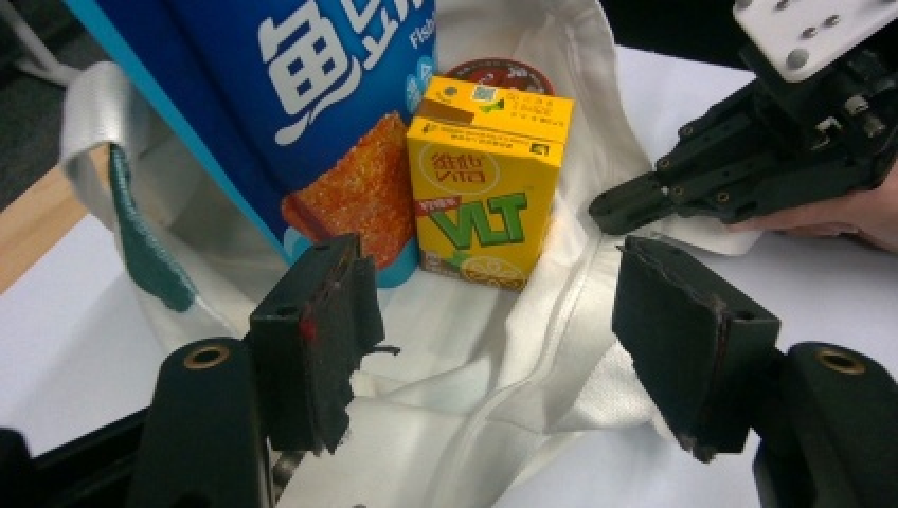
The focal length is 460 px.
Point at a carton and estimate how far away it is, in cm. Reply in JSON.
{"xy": [488, 191], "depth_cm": 19.9}
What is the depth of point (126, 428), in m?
0.07
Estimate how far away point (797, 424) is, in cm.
6.1
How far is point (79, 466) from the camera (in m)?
0.06
